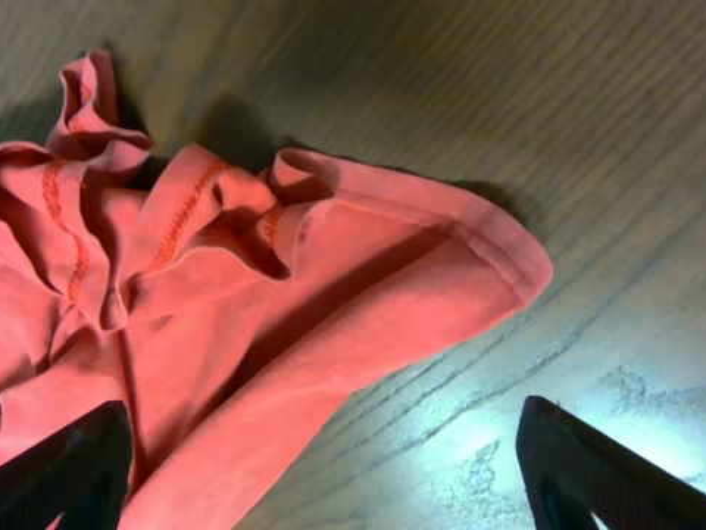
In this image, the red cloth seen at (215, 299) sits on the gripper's left.
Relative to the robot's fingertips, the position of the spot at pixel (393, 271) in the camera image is higher.
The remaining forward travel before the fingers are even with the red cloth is 0.118 metres.
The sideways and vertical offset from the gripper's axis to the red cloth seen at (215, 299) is 0.048 metres left and 0.034 metres down.
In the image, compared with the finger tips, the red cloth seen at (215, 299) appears higher.
